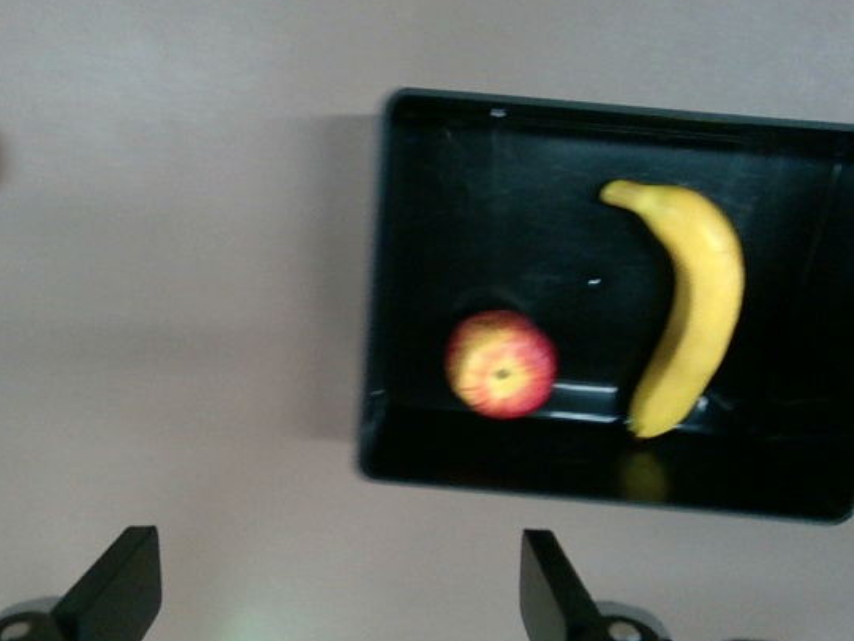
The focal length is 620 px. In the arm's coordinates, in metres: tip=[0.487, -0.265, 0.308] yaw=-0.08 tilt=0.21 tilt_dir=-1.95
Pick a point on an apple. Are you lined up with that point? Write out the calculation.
Apple: at (502, 361)
Spot straight below the gripper: (389, 294)
Gap right in the picture: about 0.078 m
Gap up in the picture: about -0.031 m
Picture right, in the arm's axes = (cos(yaw), sin(yaw)) = (cos(-0.08), sin(-0.08)) = (0.997, -0.080)
Picture up, in the arm's axes = (-sin(yaw), cos(yaw)) = (0.080, 0.997)
Move = gap right * picture right + gap up * picture up = 0.078 * (0.997, -0.080) + (-0.031) * (0.080, 0.997) = (0.075, -0.037) m
Target = tip + move = (0.487, -0.265) + (0.075, -0.037) = (0.562, -0.302) m
Length of the move = sqrt(0.075^2 + (-0.037)^2) = 0.084 m
Lined up (within 0.02 m)? 0.084 >= 0.02, so no
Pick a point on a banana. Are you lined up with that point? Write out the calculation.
Banana: at (695, 231)
Spot straight below the gripper: (389, 294)
Gap right in the picture: about 0.203 m
Gap up in the picture: about 0.051 m
Picture right, in the arm's axes = (cos(yaw), sin(yaw)) = (cos(-0.08), sin(-0.08)) = (0.997, -0.080)
Picture up, in the arm's axes = (-sin(yaw), cos(yaw)) = (0.080, 0.997)
Move = gap right * picture right + gap up * picture up = 0.203 * (0.997, -0.080) + 0.051 * (0.080, 0.997) = (0.206, 0.035) m
Target = tip + move = (0.487, -0.265) + (0.206, 0.035) = (0.693, -0.230) m
Length of the move = sqrt(0.206^2 + 0.035^2) = 0.209 m
Lined up (within 0.02 m)? 0.209 >= 0.02, so no
